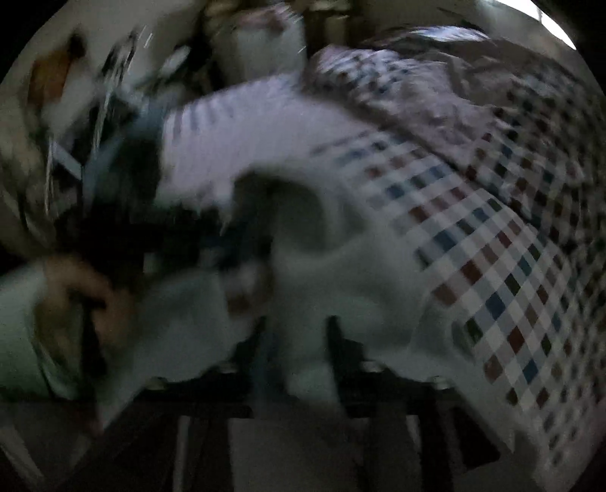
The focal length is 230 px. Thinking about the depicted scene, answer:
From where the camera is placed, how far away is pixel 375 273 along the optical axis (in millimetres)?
204

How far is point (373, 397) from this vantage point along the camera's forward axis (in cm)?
6.5

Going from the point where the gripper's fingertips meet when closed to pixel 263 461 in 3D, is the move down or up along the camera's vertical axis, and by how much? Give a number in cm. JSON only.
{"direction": "down", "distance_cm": 12.5}

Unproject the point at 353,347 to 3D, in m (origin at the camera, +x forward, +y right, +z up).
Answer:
(0.093, 0.023, -0.036)

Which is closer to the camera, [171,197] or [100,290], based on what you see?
[100,290]

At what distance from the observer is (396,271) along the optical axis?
212mm

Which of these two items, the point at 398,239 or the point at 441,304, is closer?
the point at 441,304

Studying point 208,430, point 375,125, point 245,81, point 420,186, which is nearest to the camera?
point 208,430

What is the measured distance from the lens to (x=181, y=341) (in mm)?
198

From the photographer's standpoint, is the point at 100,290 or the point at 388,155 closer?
the point at 100,290

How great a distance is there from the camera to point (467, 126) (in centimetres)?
28.8

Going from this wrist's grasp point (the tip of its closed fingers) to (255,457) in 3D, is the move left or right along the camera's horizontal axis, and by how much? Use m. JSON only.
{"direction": "left", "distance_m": 0.037}

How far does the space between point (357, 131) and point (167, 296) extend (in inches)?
15.98

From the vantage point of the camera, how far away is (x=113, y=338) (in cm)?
14.9

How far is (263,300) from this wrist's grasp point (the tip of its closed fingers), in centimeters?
10.1

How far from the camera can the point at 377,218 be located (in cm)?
23.4

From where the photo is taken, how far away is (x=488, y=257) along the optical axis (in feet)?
0.707

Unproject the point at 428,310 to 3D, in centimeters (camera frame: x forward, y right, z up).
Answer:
(20.1, 12.8, -4.7)

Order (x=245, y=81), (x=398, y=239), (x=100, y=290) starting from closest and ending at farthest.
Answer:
(x=100, y=290) → (x=398, y=239) → (x=245, y=81)

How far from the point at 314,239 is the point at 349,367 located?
0.133 meters

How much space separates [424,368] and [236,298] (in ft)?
0.631

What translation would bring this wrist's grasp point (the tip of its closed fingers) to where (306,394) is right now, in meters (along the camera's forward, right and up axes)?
(0.017, 0.005, -0.057)

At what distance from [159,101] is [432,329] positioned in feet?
5.422

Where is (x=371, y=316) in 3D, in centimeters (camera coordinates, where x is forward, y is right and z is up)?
(18.8, 6.2, -4.5)

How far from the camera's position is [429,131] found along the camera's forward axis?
32.0 centimetres

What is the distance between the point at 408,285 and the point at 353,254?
65 millimetres

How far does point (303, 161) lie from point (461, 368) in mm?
344
